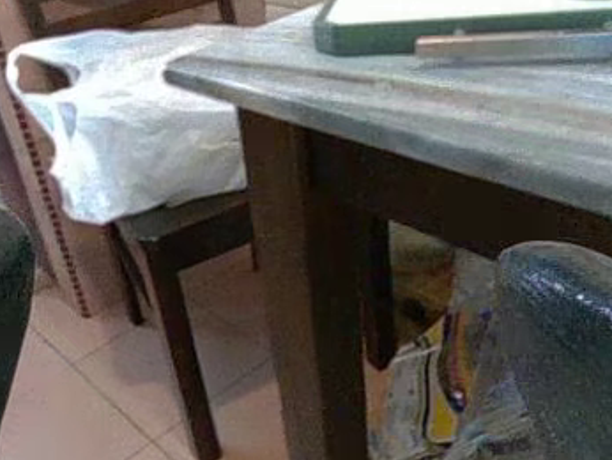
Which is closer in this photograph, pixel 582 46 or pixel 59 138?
pixel 582 46

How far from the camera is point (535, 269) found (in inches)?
3.74

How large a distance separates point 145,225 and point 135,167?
0.075 meters

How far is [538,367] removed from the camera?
0.307ft

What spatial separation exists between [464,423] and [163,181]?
0.491m

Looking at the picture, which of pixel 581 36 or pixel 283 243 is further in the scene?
pixel 283 243

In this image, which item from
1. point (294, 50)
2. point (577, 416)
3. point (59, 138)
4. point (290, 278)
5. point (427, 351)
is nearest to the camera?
point (577, 416)

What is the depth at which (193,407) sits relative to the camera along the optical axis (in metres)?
1.009

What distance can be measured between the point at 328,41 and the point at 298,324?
24.9 cm

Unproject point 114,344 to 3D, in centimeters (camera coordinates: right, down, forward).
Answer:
(-35.2, 20.9, 129.1)

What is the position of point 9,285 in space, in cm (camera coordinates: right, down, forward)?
(-3.7, 0.7, 8.6)

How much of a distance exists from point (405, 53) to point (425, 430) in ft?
2.105

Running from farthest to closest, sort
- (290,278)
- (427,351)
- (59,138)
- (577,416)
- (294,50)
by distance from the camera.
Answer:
(427,351), (59,138), (290,278), (294,50), (577,416)

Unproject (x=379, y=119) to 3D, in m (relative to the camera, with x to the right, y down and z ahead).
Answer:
(0.040, -0.063, 0.407)

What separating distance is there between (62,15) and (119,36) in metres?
0.126

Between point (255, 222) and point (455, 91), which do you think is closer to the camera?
point (455, 91)

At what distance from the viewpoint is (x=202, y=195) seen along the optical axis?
916 millimetres

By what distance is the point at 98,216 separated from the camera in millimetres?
908

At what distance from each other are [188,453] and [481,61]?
815mm

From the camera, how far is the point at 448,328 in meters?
1.037

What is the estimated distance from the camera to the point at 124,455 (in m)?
1.079

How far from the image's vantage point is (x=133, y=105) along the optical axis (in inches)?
34.07

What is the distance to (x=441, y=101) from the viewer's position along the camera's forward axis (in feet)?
1.364
